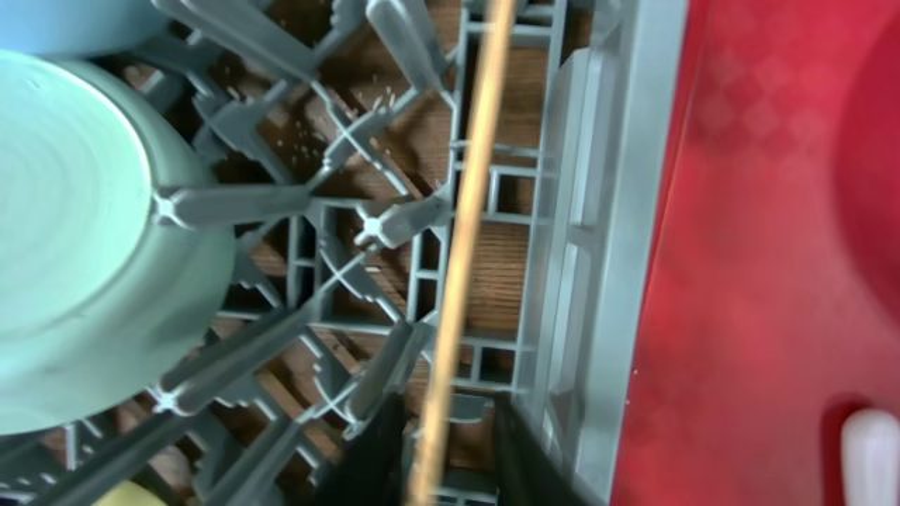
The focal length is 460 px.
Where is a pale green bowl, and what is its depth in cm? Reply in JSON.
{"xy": [114, 280], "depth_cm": 11.8}
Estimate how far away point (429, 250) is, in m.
0.190
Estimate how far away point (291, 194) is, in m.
0.168
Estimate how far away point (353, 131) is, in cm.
16.2
